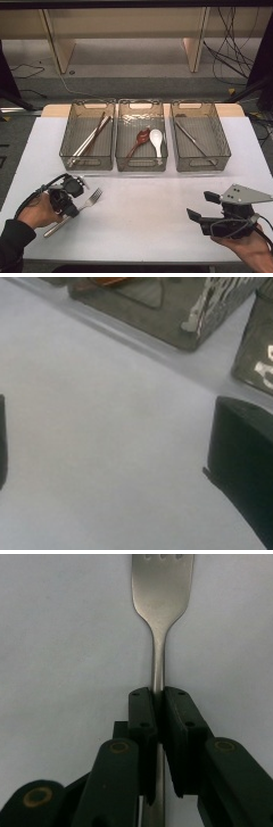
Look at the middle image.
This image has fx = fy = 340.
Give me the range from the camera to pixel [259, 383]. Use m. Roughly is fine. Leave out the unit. 0.27
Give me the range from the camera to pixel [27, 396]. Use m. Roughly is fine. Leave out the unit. 0.27
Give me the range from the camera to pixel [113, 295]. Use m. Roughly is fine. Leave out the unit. 0.31
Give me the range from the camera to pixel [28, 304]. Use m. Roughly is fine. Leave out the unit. 0.34
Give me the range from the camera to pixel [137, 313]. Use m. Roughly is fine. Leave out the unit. 0.30
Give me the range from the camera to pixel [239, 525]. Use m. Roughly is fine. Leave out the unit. 0.22
